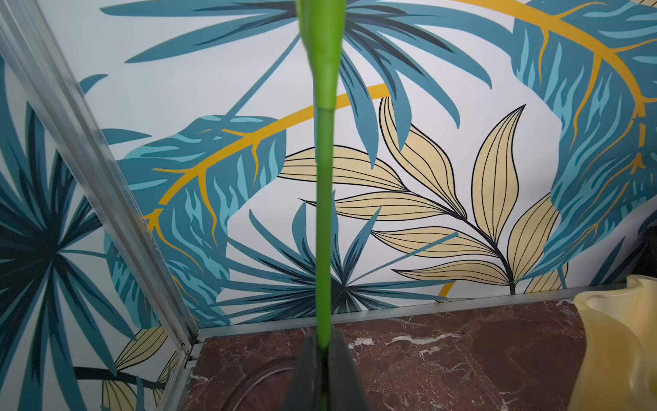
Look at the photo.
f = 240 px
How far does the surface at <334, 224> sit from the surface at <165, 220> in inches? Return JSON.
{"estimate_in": 10.4}
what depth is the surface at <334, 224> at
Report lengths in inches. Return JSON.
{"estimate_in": 15.8}
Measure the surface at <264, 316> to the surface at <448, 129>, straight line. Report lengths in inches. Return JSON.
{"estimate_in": 17.9}
